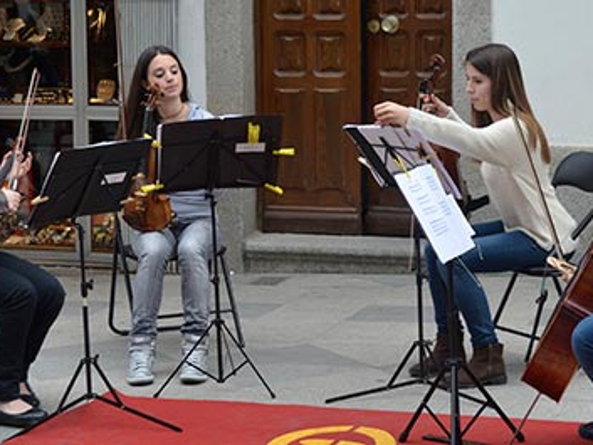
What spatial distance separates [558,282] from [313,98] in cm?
336

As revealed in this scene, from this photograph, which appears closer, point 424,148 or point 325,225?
point 424,148

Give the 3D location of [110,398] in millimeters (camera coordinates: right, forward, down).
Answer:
(-806, 7145, 762)

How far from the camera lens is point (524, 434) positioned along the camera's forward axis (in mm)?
6441

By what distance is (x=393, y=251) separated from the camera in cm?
1034

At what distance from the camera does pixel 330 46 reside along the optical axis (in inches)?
418

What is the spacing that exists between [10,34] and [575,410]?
18.4ft

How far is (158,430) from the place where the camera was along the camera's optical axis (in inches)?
264

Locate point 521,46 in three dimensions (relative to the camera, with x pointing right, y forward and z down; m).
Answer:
(1.35, 9.87, -1.06)

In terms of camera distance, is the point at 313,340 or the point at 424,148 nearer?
the point at 424,148

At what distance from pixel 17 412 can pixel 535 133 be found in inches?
98.1

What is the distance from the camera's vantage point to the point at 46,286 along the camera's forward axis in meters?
6.98

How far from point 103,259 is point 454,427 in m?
5.19

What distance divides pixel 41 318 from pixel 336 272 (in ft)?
12.3

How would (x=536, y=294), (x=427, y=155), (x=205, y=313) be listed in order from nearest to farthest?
(x=427, y=155) → (x=205, y=313) → (x=536, y=294)

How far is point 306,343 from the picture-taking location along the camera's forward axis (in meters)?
8.34

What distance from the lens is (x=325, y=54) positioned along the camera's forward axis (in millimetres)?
10631

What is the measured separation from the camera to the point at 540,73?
982 cm

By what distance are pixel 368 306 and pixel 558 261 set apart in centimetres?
349

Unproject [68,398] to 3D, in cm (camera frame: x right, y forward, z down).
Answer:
(-101, 731, 78)

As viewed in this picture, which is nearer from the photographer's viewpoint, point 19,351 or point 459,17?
point 19,351

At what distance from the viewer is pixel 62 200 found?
6756 mm

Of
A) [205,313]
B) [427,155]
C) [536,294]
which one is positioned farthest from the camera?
[536,294]
